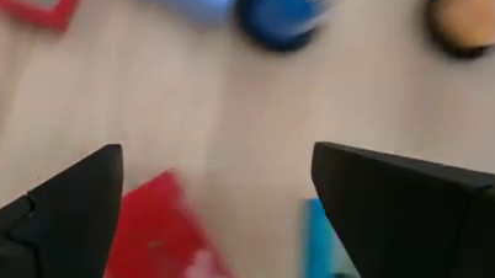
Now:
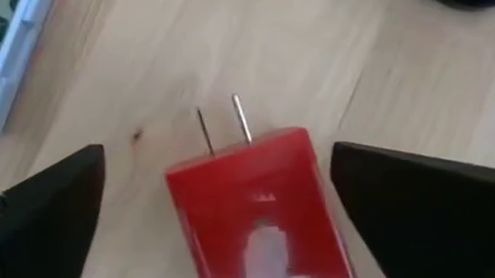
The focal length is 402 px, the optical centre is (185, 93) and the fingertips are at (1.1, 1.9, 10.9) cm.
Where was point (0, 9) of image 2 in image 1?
out of view
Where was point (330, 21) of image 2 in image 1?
[187, 77]
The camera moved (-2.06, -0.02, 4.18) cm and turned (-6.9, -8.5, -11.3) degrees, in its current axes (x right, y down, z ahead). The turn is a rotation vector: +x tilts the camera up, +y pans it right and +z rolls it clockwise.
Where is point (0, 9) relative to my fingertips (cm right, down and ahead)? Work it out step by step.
In image 1: out of view, so can't triangulate
Estimated depth: about 13.6 cm
Right of the camera = (x - centre x) * depth / focal length = (0 - 185) * 13.6 / 402 = -6.3 cm
Down from the camera = (y - centre y) * depth / focal length = (9 - 93) * 13.6 / 402 = -2.8 cm
Offset = (right, down, depth) - fingertips = (-6.3, -2.8, 13.6) - (1.1, 1.9, 10.9) = (-7.4, -4.7, 2.7) cm
Would the fingertips close on that exact spot? no
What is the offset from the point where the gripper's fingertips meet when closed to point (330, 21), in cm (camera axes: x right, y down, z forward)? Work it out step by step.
In image 1: (187, 77)
Lens distortion: small
Corrected for the turn = (187, 77) rotated by (6.9, 8.5, 11.3) degrees = (255, 34)
Shift in x = 255 - 330 = -75 px
Pixels from centre = 255 - 185 = 70 px
Depth = (focal length * move right - pixels from centre * move ahead) / shift = (402 * (-2.06) - 70 * 4.18) / (-75) = (-828.12 - 292.6) / (-75) = -1120.72 / (-75) = 14.9 cm
Right of the camera = (x - centre x) * depth / focal length = (330 - 185) * 14.9 / 402 = 5.4 cm
Down from the camera = (y - centre y) * depth / focal length = (21 - 93) * 14.9 / 402 = -2.7 cm
Offset = (right, down, depth) - fingertips = (5.4, -2.7, 14.9) - (1.1, 1.9, 10.9) = (4.3, -4.6, 4.0) cm
Would the fingertips close on that exact spot? no
